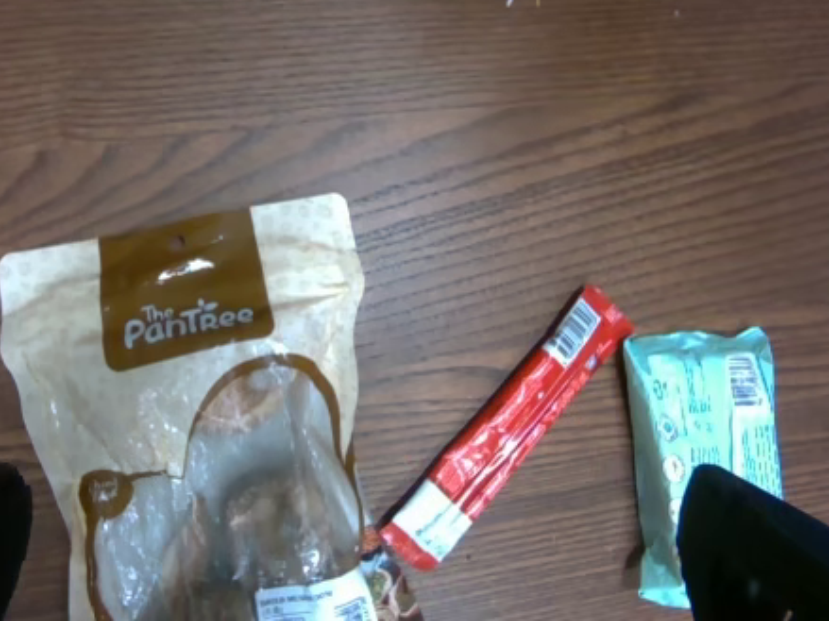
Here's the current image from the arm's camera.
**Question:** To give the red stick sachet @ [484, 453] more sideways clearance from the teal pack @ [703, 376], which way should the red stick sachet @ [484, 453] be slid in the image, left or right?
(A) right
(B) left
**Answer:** B

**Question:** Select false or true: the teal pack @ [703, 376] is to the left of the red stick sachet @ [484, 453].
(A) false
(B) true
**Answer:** A

